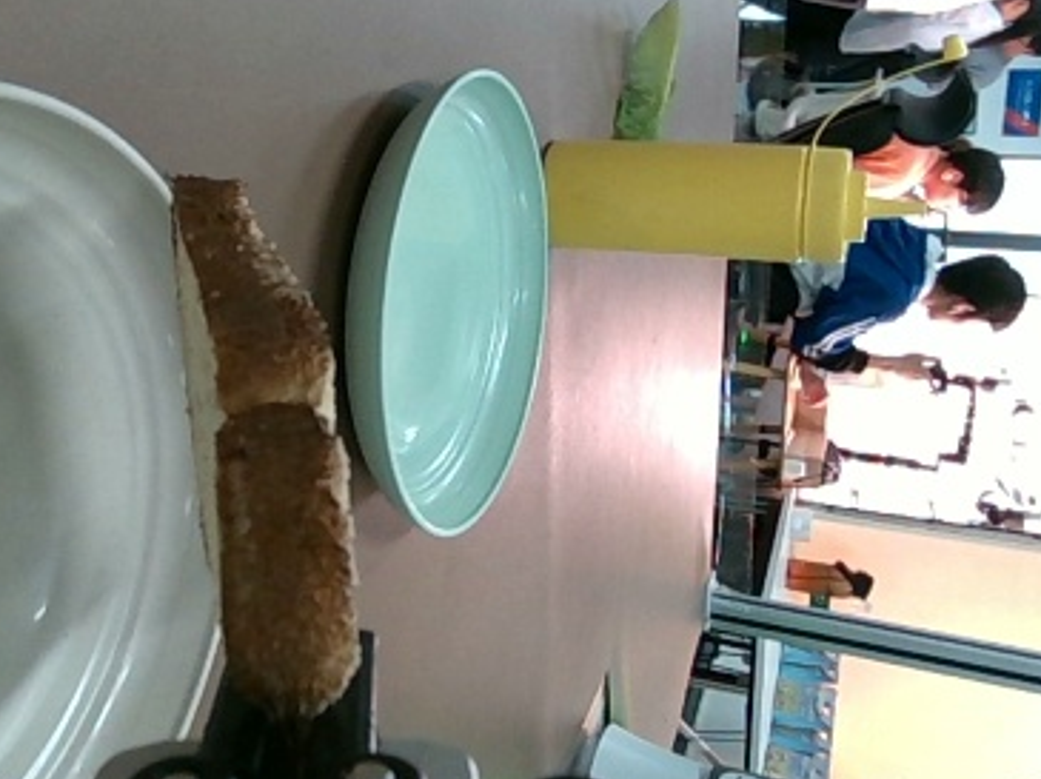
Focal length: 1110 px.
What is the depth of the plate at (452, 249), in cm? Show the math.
Physical size ≈ 19.2 cm
Edge pixels: (433, 531), (460, 79)
Size in the image = √((460 - 433)² + (531 - 79)²) = 453 px
Distance from the camera = focal length · physical size / size in the image = 1110 · 19.2 / 453 = 47.0 cm
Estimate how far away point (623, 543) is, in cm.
95.9
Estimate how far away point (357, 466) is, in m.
0.445
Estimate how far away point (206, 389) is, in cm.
16.4
